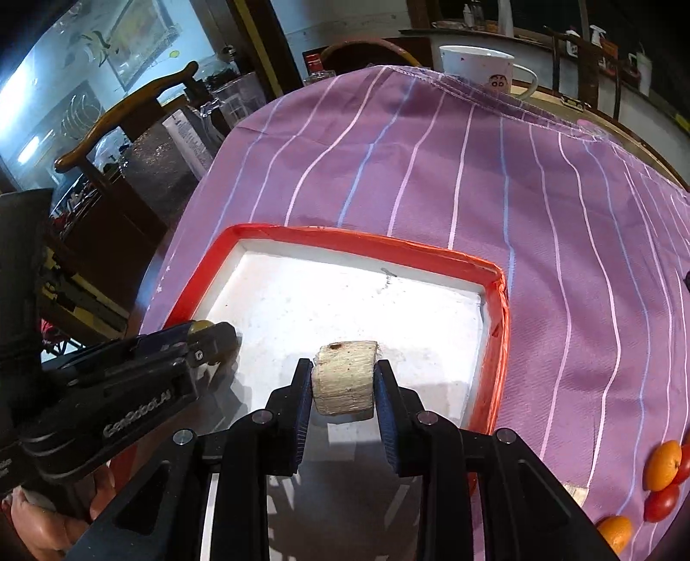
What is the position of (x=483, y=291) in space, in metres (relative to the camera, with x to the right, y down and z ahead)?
(0.083, -0.004, 0.138)

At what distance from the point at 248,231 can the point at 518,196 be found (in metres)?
0.226

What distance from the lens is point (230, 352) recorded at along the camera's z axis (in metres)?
0.169

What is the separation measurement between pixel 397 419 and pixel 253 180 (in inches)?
9.40

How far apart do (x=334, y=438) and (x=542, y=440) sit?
0.374ft

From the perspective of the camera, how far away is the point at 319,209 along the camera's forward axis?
0.199m

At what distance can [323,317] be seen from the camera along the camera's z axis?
0.165m

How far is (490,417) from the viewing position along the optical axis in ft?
0.292

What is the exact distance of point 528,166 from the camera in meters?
0.193

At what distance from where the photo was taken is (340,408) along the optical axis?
11.1cm

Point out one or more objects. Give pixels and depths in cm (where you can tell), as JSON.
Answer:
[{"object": "tray", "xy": [496, 345], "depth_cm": 10.8}, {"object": "purple woven cloth", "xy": [539, 194], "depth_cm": 17.2}, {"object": "white mug", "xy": [479, 67]}]

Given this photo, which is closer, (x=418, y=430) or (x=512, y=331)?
(x=418, y=430)

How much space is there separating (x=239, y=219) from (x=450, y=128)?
0.257 metres

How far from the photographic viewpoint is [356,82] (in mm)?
228

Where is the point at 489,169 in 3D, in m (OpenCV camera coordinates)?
(0.136, -0.118, 0.194)

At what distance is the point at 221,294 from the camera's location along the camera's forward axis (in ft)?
0.653

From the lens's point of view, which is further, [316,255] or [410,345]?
[316,255]

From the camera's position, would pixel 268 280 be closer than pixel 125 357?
No
